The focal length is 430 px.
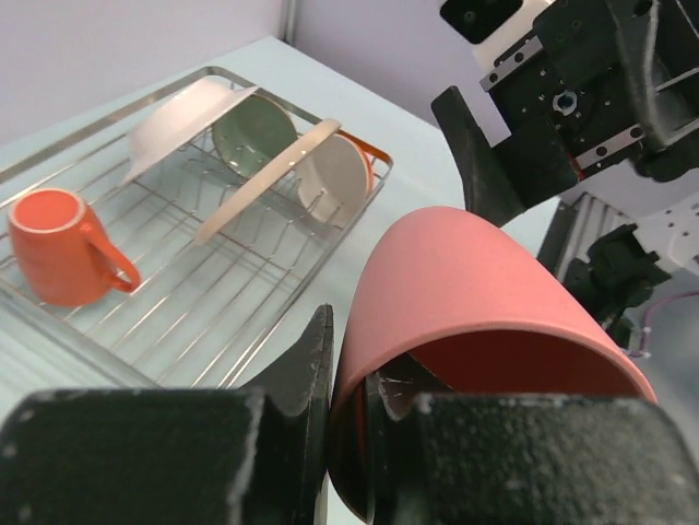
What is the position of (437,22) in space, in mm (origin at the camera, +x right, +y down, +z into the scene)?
(157, -454, 789)

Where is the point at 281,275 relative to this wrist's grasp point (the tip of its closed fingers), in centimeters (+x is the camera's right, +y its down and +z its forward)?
(-9.0, -0.6, 39.7)

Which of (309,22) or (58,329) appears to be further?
(309,22)

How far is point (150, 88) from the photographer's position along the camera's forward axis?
714mm

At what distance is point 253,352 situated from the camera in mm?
475

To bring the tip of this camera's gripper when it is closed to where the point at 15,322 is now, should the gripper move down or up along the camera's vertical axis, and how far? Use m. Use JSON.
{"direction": "down", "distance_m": 0.040}

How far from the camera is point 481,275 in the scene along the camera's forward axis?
104 millimetres

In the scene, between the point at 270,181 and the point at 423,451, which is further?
the point at 270,181

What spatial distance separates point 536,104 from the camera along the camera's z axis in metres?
0.285

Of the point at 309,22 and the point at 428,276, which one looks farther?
the point at 309,22

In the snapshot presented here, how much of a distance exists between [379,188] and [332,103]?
0.292m

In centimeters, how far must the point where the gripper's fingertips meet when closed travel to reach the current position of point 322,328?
3.3

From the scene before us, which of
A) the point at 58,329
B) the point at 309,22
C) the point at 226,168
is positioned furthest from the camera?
the point at 309,22

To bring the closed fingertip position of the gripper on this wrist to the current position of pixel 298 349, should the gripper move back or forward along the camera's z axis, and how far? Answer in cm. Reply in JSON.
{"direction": "back", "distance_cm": 4.7}

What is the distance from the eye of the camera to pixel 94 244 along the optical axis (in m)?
0.394

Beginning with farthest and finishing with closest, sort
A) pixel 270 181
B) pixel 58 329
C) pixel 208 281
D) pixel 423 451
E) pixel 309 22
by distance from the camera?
1. pixel 309 22
2. pixel 208 281
3. pixel 58 329
4. pixel 270 181
5. pixel 423 451

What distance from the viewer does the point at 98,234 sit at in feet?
1.299

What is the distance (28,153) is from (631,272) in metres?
0.801

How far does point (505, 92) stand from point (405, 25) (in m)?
0.629

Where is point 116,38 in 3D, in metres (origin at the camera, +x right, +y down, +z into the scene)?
(-0.349, -0.334, 0.622)

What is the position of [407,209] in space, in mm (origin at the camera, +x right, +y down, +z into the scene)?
(87, -91, 685)

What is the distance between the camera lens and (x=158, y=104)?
0.666 metres

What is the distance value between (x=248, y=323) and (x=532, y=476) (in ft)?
1.602

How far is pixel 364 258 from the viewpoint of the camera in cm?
59.8

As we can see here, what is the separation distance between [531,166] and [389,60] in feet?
2.275

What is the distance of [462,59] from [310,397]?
0.868m

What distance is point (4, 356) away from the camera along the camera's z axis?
41.2cm
